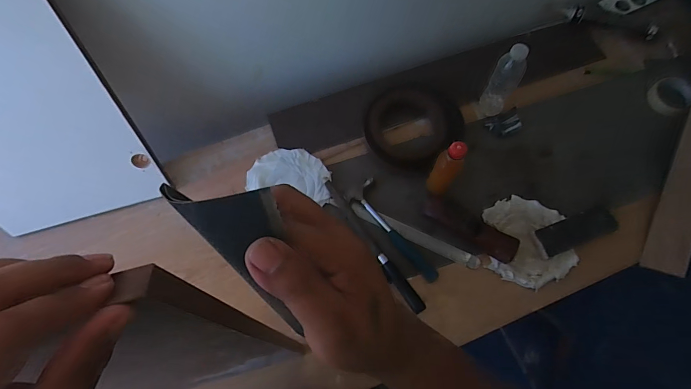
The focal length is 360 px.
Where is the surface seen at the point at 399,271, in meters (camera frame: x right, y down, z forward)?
(0.105, 0.150, 0.699)

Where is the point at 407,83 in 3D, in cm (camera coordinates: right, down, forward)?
(15.4, -27.6, 89.2)

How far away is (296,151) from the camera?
0.805 m

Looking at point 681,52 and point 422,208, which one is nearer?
point 422,208

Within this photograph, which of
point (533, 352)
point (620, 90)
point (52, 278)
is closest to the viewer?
point (52, 278)

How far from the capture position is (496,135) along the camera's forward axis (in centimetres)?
81.6

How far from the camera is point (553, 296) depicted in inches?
26.68

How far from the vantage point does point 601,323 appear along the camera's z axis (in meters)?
1.020

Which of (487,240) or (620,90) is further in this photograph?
(620,90)

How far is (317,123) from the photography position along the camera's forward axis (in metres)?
0.858

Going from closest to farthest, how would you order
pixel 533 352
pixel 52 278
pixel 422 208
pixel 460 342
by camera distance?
pixel 52 278
pixel 460 342
pixel 422 208
pixel 533 352

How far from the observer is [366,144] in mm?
814

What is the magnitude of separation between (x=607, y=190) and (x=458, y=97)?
38.3 cm

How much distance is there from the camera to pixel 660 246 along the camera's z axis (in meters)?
0.709

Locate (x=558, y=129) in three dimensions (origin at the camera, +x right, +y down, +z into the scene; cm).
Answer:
(47.4, -14.5, 80.4)

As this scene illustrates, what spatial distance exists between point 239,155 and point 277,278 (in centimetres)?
68.1

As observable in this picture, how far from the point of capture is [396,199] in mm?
779

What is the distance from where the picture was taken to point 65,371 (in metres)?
0.164

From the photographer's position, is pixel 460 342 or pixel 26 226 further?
pixel 26 226

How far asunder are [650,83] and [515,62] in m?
0.427

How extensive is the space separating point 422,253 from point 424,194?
0.421ft

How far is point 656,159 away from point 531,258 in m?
0.350

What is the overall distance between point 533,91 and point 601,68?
0.586ft
